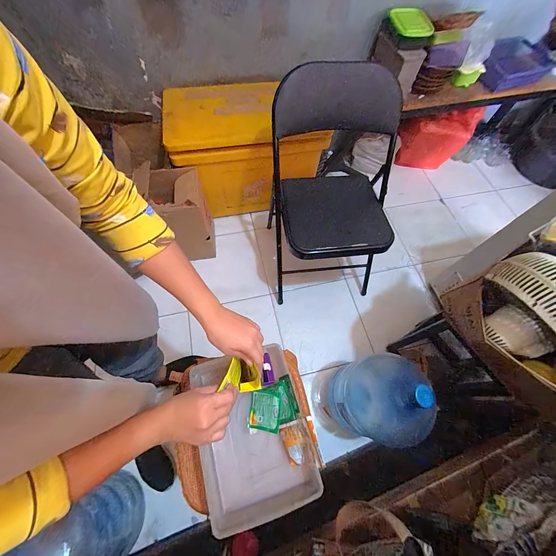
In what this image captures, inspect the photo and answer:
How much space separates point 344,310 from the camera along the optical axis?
127.9 centimetres

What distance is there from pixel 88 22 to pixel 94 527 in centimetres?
162.7

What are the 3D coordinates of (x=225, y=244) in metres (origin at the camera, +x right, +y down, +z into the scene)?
(-0.287, -0.181, 1.391)

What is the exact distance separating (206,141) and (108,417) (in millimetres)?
1026

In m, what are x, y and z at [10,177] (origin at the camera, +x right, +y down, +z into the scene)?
(-0.171, -0.064, 0.161)

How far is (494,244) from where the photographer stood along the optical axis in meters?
0.938

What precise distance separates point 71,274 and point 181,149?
0.973 meters

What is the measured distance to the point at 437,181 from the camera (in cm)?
157.9

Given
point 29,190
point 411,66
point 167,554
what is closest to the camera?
point 29,190

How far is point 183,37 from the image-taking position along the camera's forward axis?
1.003 m

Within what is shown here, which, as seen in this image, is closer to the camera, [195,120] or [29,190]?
[29,190]

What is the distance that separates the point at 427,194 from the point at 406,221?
0.924 feet

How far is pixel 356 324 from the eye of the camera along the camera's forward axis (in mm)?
1256

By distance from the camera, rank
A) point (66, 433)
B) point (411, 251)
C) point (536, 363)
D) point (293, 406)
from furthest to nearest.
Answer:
1. point (411, 251)
2. point (536, 363)
3. point (293, 406)
4. point (66, 433)

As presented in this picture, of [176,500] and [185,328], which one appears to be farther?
[185,328]

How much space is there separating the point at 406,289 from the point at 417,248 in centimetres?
25.6

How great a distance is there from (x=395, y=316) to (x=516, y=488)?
30.48 inches

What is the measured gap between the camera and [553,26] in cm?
118.6

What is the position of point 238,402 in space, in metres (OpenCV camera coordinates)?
(-0.087, 0.270, 0.552)

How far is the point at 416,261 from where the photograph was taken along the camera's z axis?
1.355 m

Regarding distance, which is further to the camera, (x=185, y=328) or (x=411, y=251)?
(x=411, y=251)

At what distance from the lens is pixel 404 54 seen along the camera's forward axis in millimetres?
1029

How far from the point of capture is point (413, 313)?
4.022ft
